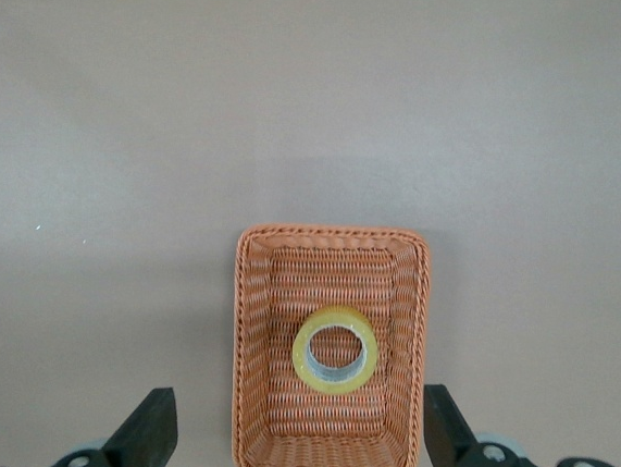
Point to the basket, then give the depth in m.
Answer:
[249,347], 0.556 m

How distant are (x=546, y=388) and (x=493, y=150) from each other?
34.3 centimetres

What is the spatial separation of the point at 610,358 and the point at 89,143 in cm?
79.4

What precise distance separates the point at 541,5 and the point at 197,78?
0.474 m

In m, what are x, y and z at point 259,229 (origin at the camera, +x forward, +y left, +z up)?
(0.540, 0.064, 0.005)

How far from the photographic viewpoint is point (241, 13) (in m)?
0.580

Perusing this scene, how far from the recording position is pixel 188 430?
617 mm

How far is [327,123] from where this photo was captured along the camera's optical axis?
22.81 inches

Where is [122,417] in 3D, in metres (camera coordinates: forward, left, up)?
(0.622, 0.277, -0.271)

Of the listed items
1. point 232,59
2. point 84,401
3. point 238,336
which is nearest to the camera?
point 238,336

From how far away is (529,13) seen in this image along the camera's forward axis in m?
0.551

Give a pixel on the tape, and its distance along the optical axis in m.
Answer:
(300, 353), 0.552 m

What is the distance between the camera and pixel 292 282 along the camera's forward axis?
59.2 cm

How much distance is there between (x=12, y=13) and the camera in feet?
1.983

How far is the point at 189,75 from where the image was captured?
590mm

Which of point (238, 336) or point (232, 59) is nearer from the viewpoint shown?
point (238, 336)

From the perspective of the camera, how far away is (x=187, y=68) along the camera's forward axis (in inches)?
23.21

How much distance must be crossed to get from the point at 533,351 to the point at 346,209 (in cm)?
33.0

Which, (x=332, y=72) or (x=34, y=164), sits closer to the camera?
(x=332, y=72)
